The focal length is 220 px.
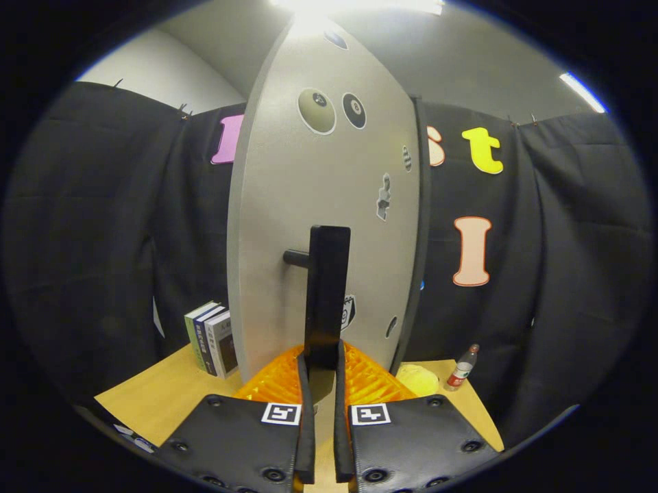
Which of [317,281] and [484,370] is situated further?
[484,370]

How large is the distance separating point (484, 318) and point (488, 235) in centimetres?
23.1

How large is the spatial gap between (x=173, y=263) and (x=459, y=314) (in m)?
0.878

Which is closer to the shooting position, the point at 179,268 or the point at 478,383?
the point at 478,383

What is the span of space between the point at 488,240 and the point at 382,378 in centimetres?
48.0

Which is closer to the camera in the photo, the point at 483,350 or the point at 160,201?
the point at 483,350

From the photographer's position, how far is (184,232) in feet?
2.049

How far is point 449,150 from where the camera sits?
1.392ft

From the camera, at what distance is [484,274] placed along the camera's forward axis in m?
0.429

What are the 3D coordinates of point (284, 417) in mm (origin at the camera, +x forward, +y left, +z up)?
(58, 16, -72)

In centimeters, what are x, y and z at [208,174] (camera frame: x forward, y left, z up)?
(59.3, 37.1, 26.1)

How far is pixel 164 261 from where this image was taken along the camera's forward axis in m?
0.651

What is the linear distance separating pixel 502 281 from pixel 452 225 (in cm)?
20.6

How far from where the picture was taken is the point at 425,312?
463mm

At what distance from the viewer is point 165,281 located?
0.655 meters

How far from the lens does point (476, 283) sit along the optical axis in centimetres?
43.6

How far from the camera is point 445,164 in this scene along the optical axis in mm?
435

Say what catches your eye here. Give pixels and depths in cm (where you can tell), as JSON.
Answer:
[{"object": "wooden table", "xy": [159, 400]}, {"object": "flat shoe cabinet door", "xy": [306, 222]}, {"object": "small bottle", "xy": [462, 368], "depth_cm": 28.4}]
